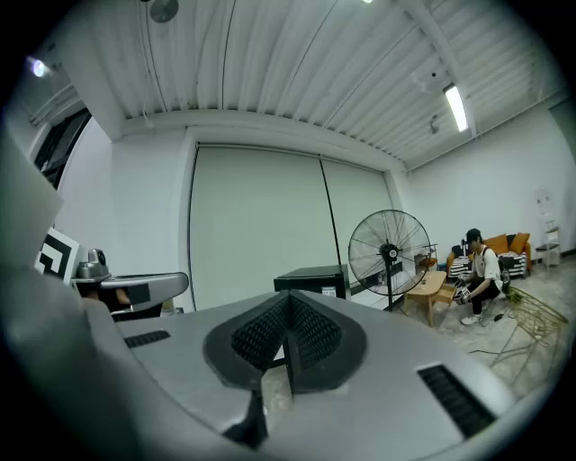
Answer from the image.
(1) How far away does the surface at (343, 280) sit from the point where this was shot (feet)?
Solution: 2
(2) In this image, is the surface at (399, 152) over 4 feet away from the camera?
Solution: Yep
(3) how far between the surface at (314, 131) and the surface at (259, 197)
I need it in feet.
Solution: 4
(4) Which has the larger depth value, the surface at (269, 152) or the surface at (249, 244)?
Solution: surface at (269, 152)
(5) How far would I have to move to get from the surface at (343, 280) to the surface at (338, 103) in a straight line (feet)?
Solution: 7
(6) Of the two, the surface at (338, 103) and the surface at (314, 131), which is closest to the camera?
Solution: surface at (338, 103)
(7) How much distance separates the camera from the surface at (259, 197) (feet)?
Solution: 5
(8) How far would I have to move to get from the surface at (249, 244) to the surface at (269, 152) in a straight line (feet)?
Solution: 4
